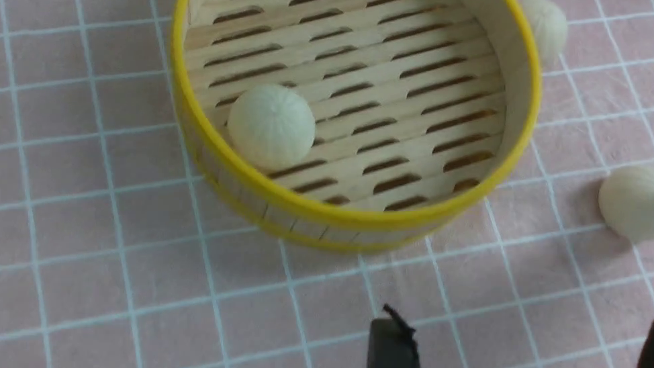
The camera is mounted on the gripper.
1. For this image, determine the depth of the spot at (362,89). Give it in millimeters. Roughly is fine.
402 millimetres from the camera.
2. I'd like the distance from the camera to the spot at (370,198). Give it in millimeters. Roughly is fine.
Depth: 364 millimetres.
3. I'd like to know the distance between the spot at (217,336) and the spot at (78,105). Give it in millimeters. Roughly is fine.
Somewhere around 173 millimetres.
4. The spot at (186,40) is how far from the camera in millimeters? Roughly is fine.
I'd say 369 millimetres.
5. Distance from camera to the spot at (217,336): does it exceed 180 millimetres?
yes
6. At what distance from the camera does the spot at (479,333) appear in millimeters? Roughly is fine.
Its depth is about 384 millimetres.
